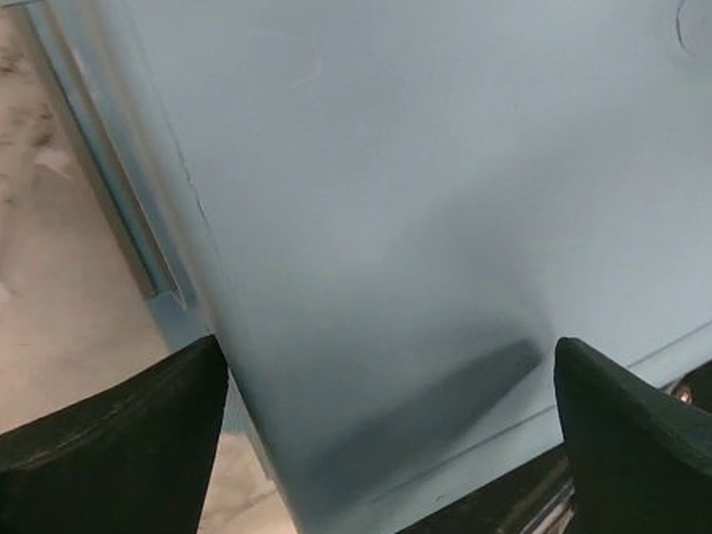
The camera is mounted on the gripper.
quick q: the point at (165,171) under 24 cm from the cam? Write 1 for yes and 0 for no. 1
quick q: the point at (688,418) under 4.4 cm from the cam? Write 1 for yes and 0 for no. 0
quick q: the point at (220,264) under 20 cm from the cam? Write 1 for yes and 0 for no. 1
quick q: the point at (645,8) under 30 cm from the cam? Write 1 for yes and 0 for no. 1
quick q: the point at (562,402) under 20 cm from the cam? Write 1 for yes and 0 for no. 1
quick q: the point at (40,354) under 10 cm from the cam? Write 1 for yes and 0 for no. 0
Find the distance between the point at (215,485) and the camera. 22.2 cm.
